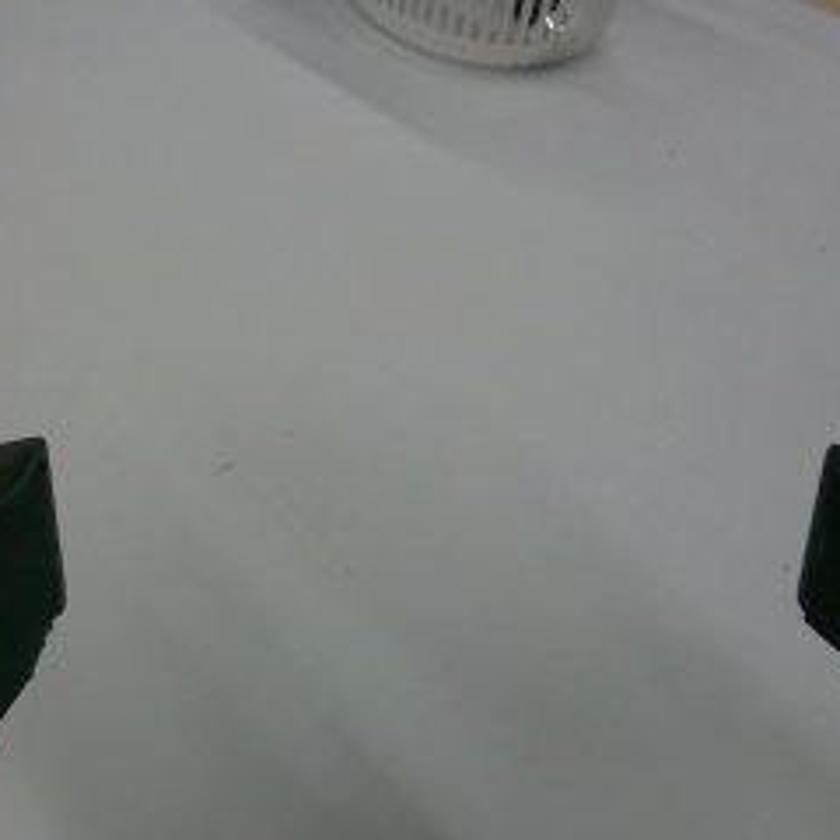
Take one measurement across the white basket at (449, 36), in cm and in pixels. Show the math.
Actual span: about 8.6 cm
Edge pixels: (393, 33), (600, 33)
Apparent span = 600 - 393 = 207 px
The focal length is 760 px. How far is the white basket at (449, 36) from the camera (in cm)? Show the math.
Depth = focal length * actual span / apparent span = 760 * 8.6 / 207 = 31.6 cm
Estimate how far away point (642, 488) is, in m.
0.196
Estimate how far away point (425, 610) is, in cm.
17.2
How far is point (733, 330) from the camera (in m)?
0.233
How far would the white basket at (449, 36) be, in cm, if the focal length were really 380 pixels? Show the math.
Depth = focal length * actual span / apparent span = 380 * 8.6 / 207 = 15.8 cm
